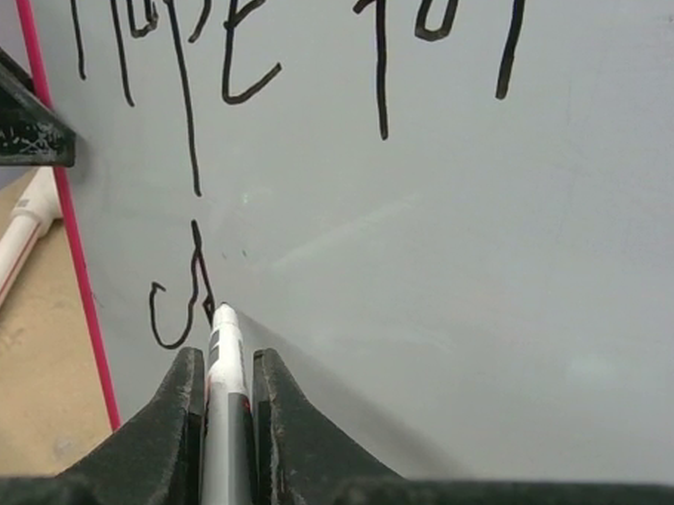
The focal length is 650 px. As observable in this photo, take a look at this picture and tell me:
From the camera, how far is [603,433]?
198mm

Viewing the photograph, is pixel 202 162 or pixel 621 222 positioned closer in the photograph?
pixel 621 222

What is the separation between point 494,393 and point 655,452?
4.5cm

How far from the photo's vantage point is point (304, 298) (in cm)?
22.2

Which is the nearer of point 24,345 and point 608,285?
point 608,285

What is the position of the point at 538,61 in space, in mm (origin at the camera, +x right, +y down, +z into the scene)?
(48, -47, 170)

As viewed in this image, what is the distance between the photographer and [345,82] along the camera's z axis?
0.190 meters

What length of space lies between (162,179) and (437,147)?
9.9 centimetres

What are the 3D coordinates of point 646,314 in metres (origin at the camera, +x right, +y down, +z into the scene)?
(0.080, 0.017, 0.182)

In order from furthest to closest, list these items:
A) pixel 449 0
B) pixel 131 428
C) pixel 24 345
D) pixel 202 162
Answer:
pixel 24 345, pixel 202 162, pixel 449 0, pixel 131 428

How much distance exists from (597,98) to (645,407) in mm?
87

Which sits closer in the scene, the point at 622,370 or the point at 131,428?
the point at 131,428

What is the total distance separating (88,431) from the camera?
0.371 m

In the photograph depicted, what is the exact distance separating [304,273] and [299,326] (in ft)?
0.069

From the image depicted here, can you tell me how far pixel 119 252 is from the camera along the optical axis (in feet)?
0.815

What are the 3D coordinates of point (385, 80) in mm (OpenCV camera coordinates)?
(13, -47, 186)

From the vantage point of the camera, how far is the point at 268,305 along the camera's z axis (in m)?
0.230

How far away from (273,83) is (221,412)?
112 millimetres

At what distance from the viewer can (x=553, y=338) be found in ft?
0.635

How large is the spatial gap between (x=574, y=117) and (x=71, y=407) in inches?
13.43

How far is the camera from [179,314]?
0.248 meters

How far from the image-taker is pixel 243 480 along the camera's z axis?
3.94 inches

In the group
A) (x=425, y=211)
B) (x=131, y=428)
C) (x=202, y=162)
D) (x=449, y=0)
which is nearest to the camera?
(x=131, y=428)
